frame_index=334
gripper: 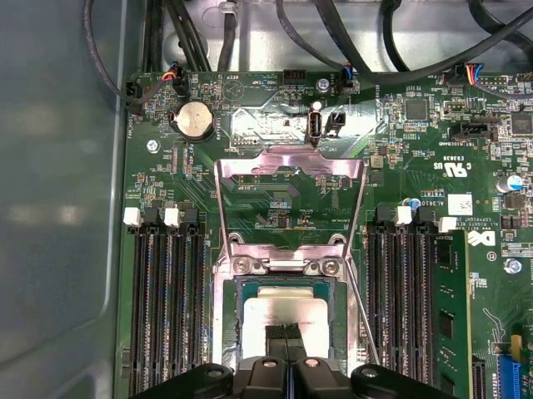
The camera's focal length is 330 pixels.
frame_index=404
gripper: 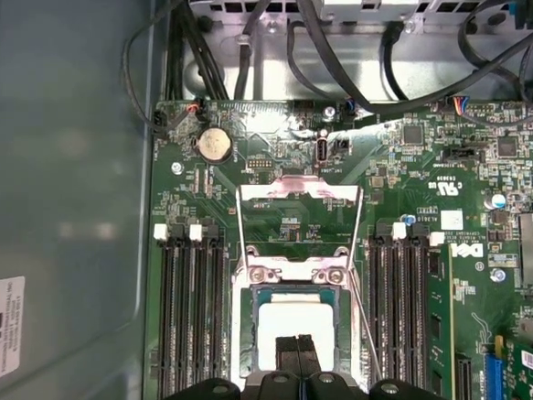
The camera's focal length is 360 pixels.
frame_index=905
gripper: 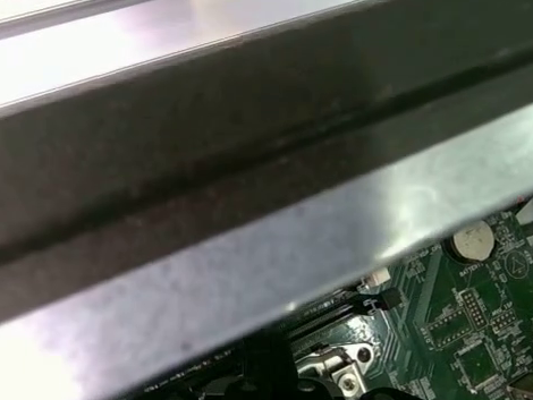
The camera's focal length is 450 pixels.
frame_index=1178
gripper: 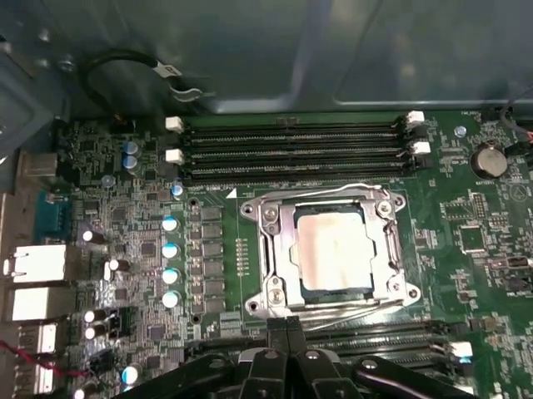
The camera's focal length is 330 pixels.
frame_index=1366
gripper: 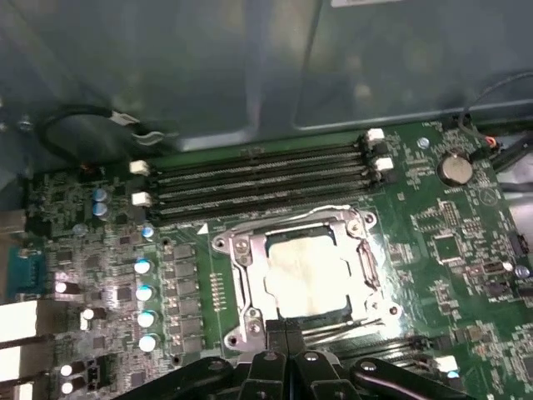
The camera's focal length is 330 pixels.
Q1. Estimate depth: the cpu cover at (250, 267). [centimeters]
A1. 19.1 centimetres

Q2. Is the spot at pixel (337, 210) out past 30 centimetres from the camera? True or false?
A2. False

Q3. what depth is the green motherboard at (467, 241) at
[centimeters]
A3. 20.8 centimetres

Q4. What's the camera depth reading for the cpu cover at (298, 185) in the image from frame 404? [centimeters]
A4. 22.3 centimetres

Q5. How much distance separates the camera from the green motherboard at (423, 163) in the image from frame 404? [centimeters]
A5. 22.1 centimetres

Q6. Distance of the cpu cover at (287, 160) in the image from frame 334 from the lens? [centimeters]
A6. 17.8 centimetres

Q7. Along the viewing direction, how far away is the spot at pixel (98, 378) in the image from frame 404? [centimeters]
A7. 17.1 centimetres

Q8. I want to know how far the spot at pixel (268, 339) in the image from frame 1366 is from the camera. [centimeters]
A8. 13.5 centimetres

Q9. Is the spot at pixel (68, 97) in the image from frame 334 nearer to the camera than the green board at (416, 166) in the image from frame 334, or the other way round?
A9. The spot at pixel (68, 97) in the image from frame 334

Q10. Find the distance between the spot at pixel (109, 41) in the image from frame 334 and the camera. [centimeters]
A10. 17.0 centimetres

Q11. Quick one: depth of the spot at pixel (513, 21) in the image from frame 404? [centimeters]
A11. 24.1 centimetres

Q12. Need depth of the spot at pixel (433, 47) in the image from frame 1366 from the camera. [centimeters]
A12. 16.1 centimetres

